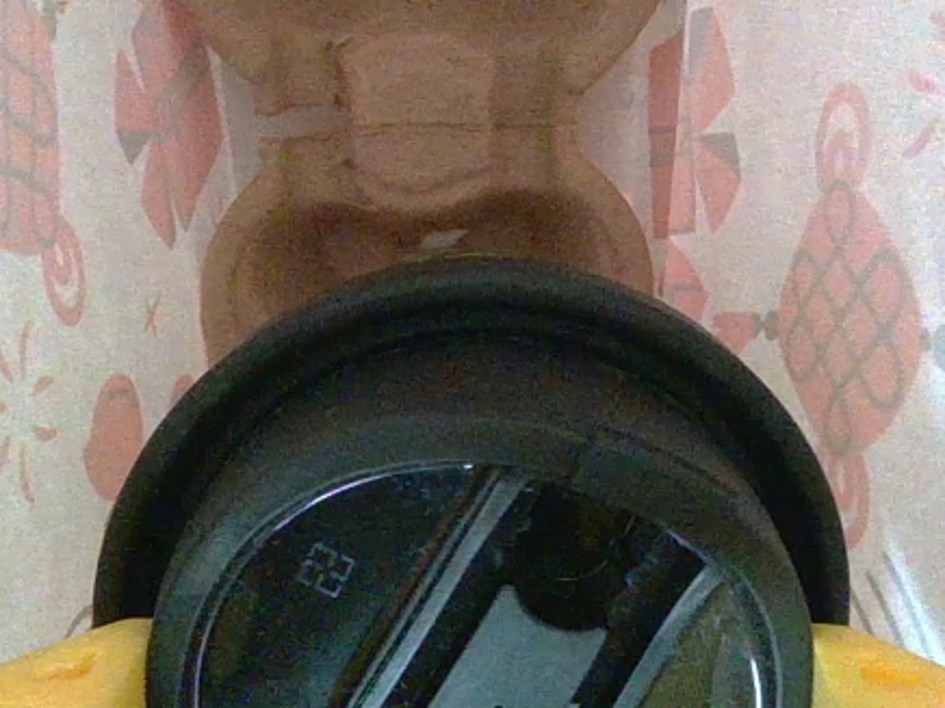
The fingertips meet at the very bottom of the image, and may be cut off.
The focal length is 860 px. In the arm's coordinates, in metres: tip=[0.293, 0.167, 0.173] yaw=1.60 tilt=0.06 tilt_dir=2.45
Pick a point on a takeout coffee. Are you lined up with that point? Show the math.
Takeout coffee: pixel (482, 624)
Going straight down, the gripper lands at: (475, 675)
Error right in the image ≈ 0.000 m
Error up in the image ≈ 0.013 m
Image right, in the arm's axes = (cos(yaw), sin(yaw)) = (cos(1.60), sin(1.60)) = (-0.029, 1.000)
Image up, in the arm's axes = (-sin(yaw), cos(yaw)) = (-1.000, -0.029)
Move = error right × image right + error up × image up = 0.000 × (-0.029, 1.000) + 0.013 × (-1.000, -0.029) = (-0.013, 0.000) m
Goal = tip + move = (0.293, 0.167) + (-0.013, 0.000) = (0.280, 0.167) m
Length of the move = √((-0.013)² + 0.000²) = 0.013 m
Lined up (within 0.02 m)? 0.013 < 0.02, so yes
